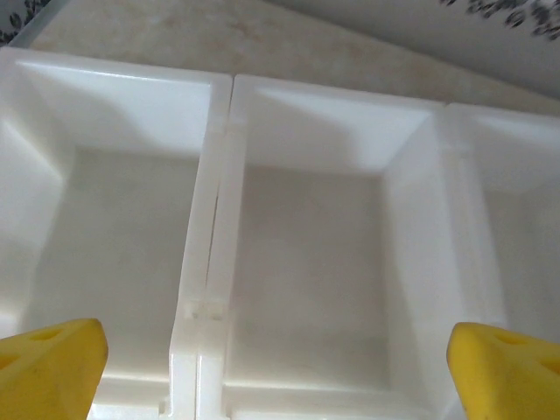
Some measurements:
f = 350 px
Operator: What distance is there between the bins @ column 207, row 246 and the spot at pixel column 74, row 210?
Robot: 131 millimeters.
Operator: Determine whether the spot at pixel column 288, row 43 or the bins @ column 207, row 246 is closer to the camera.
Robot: The bins @ column 207, row 246.
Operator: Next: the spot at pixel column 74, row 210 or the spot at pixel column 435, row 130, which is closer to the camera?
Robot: The spot at pixel column 435, row 130.
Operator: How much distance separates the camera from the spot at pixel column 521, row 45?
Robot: 306 millimeters.
